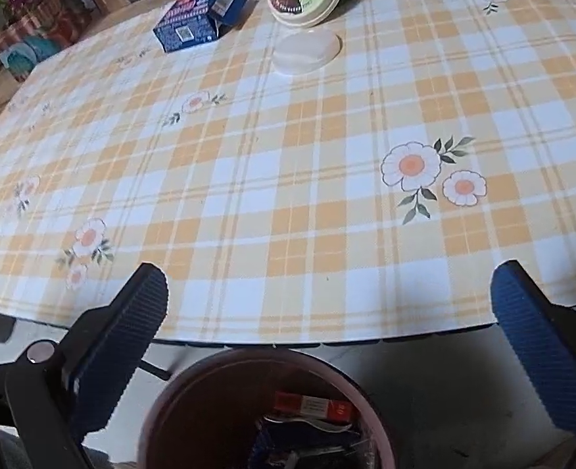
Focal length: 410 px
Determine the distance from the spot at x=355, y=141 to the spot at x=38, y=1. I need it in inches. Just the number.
34.1
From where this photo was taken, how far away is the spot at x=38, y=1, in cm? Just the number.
68.3
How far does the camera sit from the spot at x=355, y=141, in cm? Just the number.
27.7
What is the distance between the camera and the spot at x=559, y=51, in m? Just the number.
0.249
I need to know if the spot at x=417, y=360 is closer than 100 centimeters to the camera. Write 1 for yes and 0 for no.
1
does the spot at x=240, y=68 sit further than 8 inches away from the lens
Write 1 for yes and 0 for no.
1
